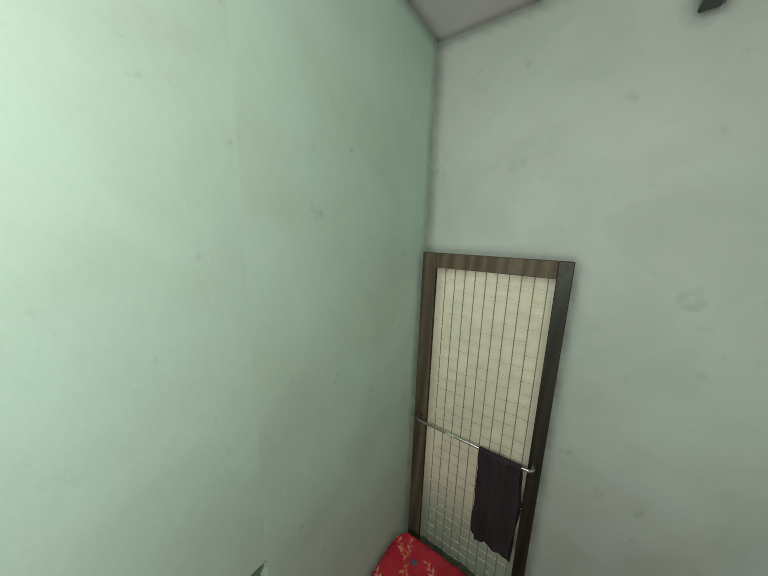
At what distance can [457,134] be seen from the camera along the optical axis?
1042mm

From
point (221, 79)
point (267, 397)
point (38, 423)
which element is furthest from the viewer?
point (267, 397)

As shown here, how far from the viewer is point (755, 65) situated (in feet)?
2.071

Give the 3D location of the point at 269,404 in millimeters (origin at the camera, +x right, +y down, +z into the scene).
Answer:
(-271, 276, 646)

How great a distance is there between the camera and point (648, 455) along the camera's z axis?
844 millimetres

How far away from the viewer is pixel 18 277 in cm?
33.1

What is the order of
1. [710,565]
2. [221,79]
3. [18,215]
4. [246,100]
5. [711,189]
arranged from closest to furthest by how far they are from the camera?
1. [18,215]
2. [221,79]
3. [246,100]
4. [711,189]
5. [710,565]

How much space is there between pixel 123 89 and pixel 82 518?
628 mm

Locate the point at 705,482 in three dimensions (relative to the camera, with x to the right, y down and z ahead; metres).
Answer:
(0.918, 0.555, 0.778)

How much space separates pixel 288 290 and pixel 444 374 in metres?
0.839

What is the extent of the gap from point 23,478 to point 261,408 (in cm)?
33.3

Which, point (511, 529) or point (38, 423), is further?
point (511, 529)

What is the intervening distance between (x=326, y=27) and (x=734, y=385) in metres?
1.369

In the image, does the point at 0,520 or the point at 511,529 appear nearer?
the point at 0,520

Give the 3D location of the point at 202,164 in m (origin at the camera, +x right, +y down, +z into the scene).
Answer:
(-0.313, -0.213, 0.470)

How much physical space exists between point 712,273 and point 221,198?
118.7 cm

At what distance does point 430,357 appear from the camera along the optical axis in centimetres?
122.4

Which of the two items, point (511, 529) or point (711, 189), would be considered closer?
point (711, 189)

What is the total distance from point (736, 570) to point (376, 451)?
107.8 cm

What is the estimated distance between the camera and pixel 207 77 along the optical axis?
0.459 meters

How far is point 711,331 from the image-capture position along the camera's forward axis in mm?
730

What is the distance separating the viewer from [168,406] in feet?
1.567

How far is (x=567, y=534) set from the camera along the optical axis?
3.328 feet
